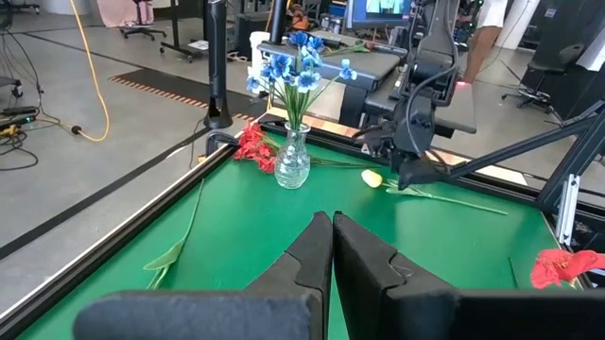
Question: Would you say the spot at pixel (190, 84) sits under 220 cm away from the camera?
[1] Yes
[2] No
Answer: [2]

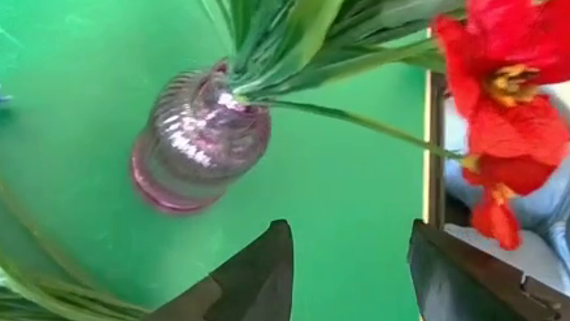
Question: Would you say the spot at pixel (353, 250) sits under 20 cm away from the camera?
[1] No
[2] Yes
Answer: [1]

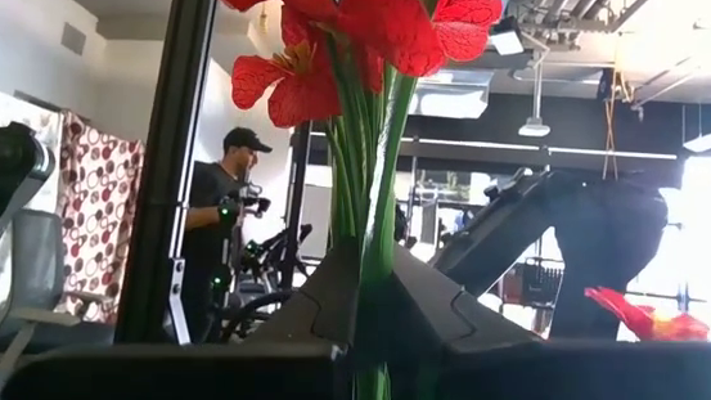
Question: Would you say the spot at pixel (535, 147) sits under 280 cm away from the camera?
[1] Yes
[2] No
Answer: [2]

